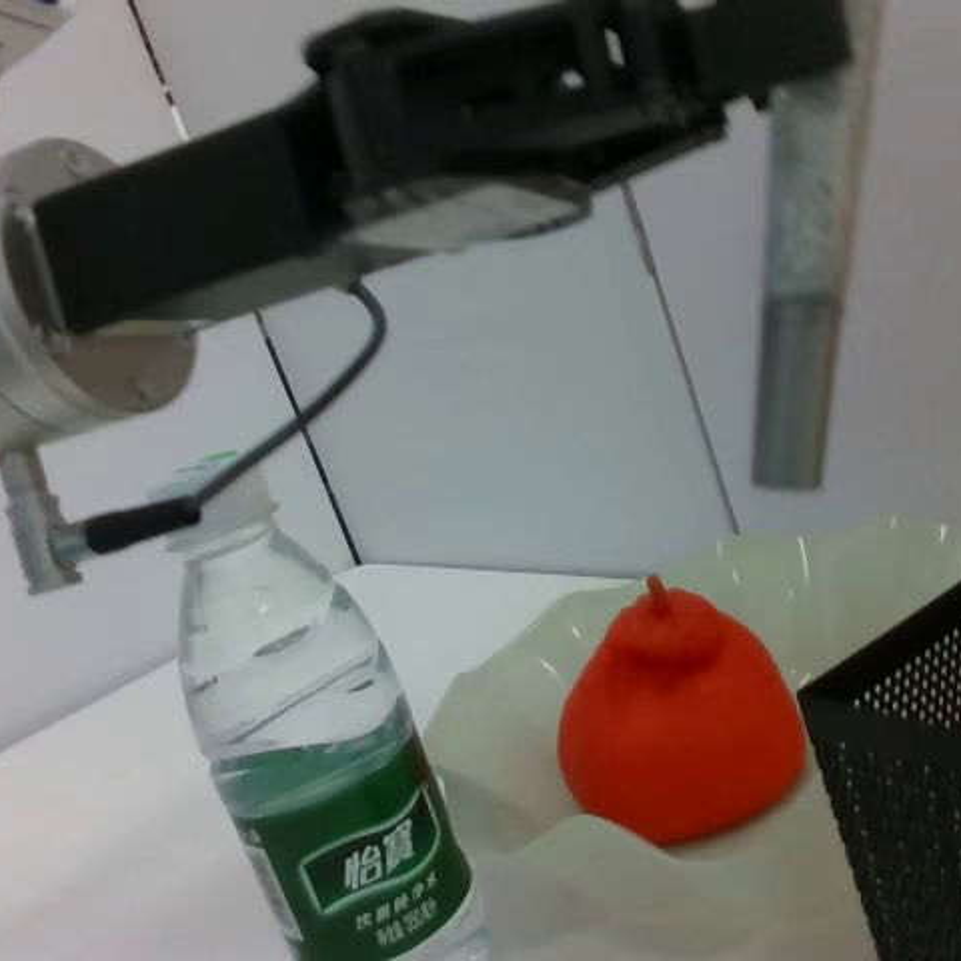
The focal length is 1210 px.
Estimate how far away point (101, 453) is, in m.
0.822
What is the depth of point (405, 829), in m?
0.351
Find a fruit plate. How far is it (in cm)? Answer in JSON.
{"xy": [561, 871], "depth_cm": 33.9}
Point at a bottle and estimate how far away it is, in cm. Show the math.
Location: (327, 785)
Endpoints: (213, 775), (405, 700)
Size in pixels = sqrt((405 - 213)**2 + (775 - 700)**2) = 206 px
Physical size ~ 5.8 cm
Distance from the camera = focal length * physical size / size in pixels = 1210 * 5.8 / 206 = 34.1 cm
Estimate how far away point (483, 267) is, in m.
0.671
